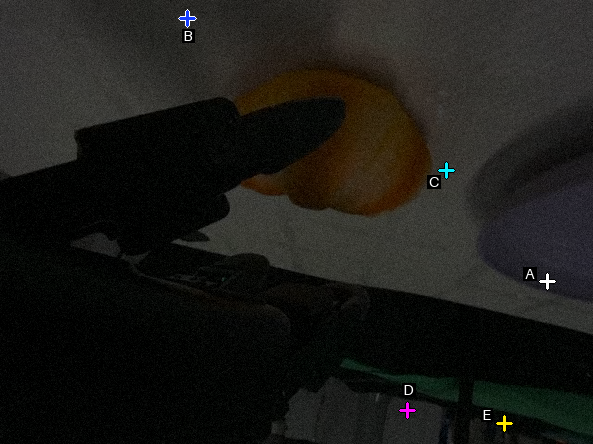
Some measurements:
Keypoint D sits 151.3 cm from the camera.
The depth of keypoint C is 19.7 cm.
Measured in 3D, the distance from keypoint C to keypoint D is 159.1 cm.
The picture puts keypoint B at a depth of 14.4 cm.
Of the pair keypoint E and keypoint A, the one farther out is keypoint E.
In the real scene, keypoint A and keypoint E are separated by 108.5 cm, point to point.
